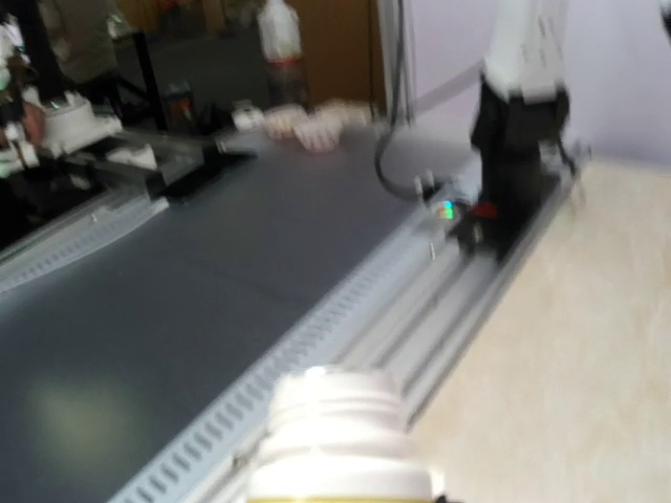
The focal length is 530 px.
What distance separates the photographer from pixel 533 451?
1.017 feet

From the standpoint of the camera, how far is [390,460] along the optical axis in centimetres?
8.1

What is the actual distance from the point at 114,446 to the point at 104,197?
0.493 metres

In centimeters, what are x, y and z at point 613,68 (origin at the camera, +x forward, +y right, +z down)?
(62.4, 36.7, -23.7)

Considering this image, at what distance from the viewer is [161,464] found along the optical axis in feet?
1.114

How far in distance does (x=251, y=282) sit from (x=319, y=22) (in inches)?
42.23

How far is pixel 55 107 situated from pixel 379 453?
3.224 ft

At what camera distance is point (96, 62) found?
7.889 feet

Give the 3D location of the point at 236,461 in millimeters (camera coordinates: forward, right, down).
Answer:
(334, -61, 137)

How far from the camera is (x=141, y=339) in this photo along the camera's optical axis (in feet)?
1.515

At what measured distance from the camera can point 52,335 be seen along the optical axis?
0.482 metres

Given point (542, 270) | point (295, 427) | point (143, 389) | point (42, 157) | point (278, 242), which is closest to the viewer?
point (295, 427)

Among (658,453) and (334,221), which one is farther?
(334,221)

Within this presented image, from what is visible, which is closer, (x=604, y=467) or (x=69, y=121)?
(x=604, y=467)

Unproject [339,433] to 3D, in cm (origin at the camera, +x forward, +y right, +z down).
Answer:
(8.1, 0.1, 2.8)

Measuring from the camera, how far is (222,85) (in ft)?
13.195

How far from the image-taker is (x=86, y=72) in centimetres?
236.9

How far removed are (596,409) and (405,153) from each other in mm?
478

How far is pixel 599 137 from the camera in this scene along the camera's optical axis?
0.684 m

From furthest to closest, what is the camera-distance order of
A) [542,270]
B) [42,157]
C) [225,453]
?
[42,157] → [542,270] → [225,453]

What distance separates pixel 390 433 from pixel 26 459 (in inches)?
14.95

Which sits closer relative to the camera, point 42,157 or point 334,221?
point 334,221
